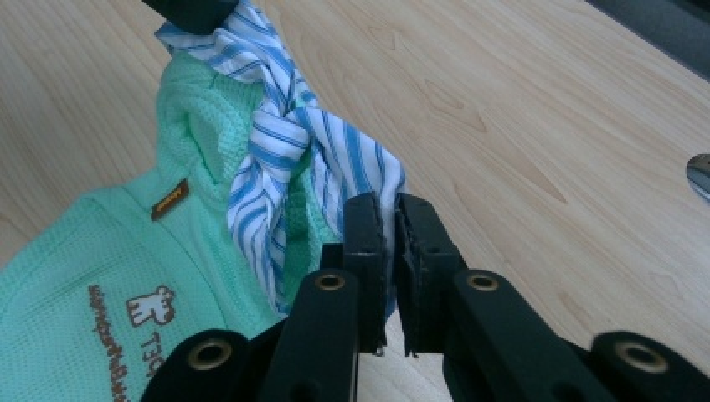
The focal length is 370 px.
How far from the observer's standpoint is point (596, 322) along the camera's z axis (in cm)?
20.6

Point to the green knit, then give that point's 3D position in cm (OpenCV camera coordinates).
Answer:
(99, 252), at (-14.6, 3.0, 20.7)

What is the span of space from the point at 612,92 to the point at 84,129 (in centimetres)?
38.7

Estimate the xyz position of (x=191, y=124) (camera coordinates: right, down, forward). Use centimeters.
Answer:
(-7.0, -3.3, 15.6)

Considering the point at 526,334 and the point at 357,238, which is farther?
the point at 357,238

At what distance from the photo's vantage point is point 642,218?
0.236 m

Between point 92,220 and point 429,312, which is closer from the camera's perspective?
point 429,312

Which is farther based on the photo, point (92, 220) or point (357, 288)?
point (92, 220)

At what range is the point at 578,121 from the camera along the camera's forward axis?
0.882 feet

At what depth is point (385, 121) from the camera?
10.20 inches

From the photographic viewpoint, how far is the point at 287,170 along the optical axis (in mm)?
101

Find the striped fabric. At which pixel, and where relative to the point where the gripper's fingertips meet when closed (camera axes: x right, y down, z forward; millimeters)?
[285,133], offset (-27, -25, -14)

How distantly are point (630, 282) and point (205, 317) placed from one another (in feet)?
0.809

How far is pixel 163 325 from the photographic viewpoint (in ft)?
0.628

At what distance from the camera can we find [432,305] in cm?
7.4

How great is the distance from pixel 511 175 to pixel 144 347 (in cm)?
24.1

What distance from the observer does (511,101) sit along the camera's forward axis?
27.4cm

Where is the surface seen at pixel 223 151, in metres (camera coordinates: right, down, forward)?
(-0.047, -0.018, 0.131)

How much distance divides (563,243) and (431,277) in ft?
0.631
